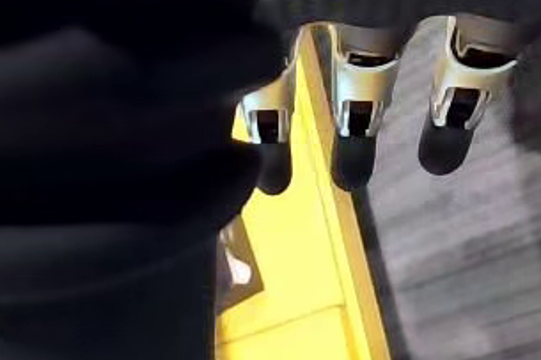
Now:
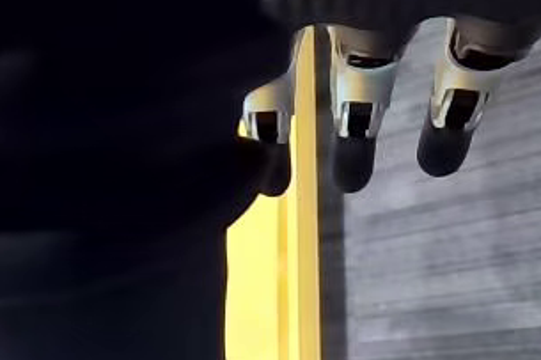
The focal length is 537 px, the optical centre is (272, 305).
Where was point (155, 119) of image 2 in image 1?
on the gripper
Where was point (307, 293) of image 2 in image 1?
out of view
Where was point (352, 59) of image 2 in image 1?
on the gripper
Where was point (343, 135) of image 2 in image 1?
on the gripper
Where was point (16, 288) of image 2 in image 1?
on the gripper
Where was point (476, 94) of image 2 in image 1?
on the gripper
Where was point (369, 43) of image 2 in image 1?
on the gripper
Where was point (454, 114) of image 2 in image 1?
on the gripper
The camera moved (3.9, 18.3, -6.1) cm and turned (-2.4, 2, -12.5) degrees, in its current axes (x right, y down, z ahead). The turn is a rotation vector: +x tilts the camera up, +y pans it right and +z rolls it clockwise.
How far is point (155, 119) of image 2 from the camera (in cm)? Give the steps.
Same point in image 1: it moves with the camera, so can't triangulate
Depth by eye ≈ 4.7 cm
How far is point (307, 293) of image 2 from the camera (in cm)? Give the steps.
Same point in image 1: out of view, so can't triangulate
Depth by eye ≈ 53.5 cm
